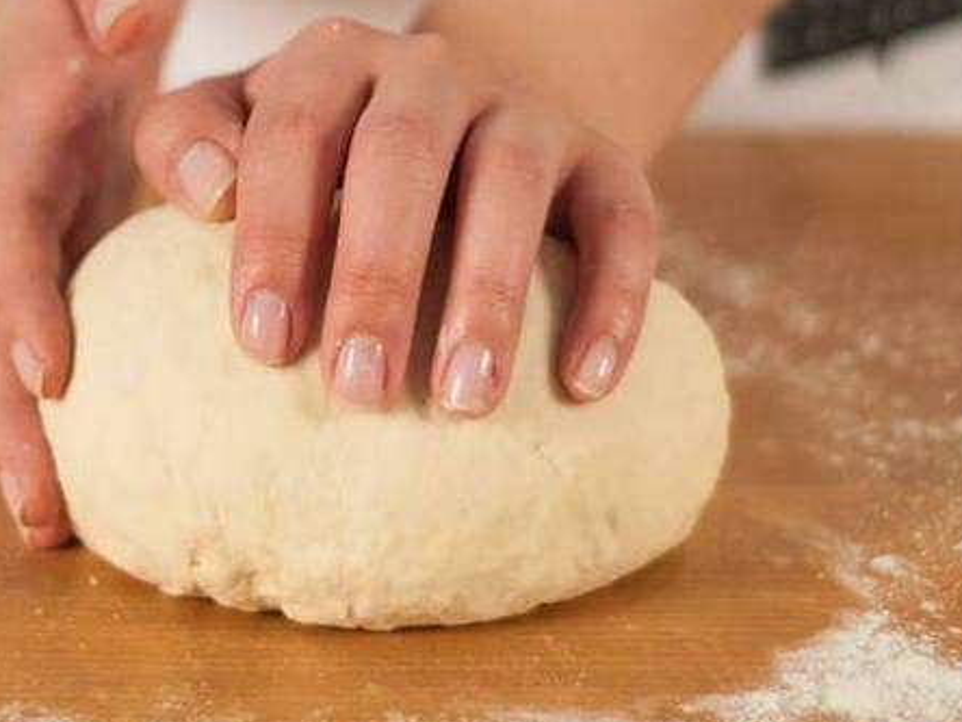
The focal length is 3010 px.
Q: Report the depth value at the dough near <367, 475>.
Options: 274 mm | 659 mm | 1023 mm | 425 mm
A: 659 mm
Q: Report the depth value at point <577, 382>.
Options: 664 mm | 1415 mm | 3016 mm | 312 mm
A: 664 mm
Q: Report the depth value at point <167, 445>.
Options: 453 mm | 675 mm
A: 675 mm
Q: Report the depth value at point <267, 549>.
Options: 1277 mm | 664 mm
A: 664 mm
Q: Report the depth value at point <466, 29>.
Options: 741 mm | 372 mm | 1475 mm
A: 741 mm
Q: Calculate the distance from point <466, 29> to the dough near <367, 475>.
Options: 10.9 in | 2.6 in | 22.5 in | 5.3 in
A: 5.3 in
